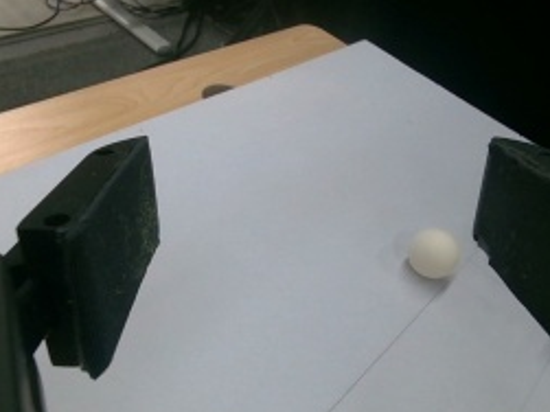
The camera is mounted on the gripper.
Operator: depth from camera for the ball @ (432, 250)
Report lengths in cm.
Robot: Around 38.0 centimetres.
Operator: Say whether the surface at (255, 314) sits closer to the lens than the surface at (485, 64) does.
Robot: Yes.
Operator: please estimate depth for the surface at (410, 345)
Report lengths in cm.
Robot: Around 34.2 centimetres.
